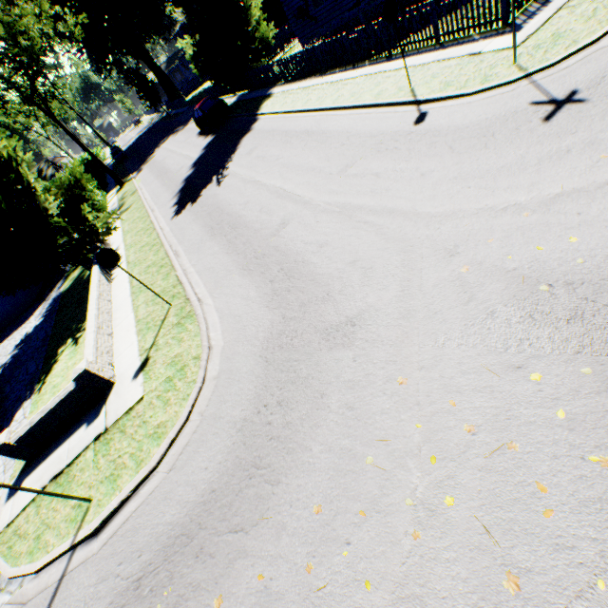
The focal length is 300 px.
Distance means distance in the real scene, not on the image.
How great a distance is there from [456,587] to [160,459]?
16.3ft

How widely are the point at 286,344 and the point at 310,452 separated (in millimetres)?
2075

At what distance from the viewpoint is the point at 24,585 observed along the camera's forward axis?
5.54 m

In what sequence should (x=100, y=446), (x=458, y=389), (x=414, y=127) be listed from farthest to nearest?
1. (x=414, y=127)
2. (x=100, y=446)
3. (x=458, y=389)

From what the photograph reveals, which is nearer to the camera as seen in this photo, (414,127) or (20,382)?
(414,127)

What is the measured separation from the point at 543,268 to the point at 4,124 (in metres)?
46.7

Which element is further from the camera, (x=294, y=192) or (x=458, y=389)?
(x=294, y=192)

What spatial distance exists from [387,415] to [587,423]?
81.1 inches

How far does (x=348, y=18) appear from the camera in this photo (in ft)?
62.1

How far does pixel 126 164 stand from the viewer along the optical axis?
39000 mm

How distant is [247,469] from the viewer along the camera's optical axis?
468 cm

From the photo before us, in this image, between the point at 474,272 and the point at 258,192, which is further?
the point at 258,192

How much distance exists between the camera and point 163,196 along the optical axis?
1856 cm

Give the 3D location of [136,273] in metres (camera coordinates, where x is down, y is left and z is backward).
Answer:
(-1.26, 6.82, -12.37)

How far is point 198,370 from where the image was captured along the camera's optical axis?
261 inches

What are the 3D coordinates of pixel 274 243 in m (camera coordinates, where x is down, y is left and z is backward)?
(-1.68, 0.83, -8.45)

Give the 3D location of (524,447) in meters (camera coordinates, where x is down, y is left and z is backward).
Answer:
(1.52, -2.34, -3.22)

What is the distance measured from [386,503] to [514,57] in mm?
10185

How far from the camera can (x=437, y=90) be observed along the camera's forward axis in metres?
8.80

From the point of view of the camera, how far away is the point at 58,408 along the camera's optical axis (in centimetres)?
762

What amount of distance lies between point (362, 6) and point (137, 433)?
955 inches

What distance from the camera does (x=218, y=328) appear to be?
7.33 meters

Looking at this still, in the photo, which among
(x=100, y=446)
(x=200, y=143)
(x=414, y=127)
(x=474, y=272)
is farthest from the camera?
(x=200, y=143)
